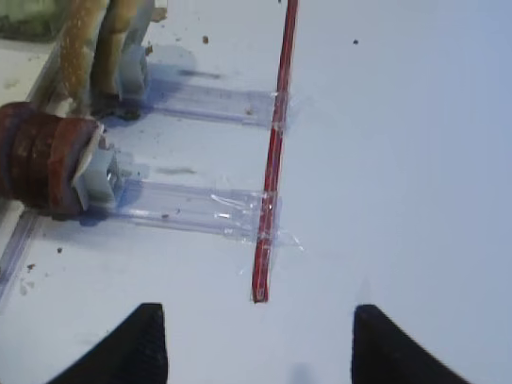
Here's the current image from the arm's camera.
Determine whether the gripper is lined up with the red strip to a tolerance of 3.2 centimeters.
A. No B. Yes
B
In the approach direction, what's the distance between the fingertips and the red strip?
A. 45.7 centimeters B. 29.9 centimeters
B
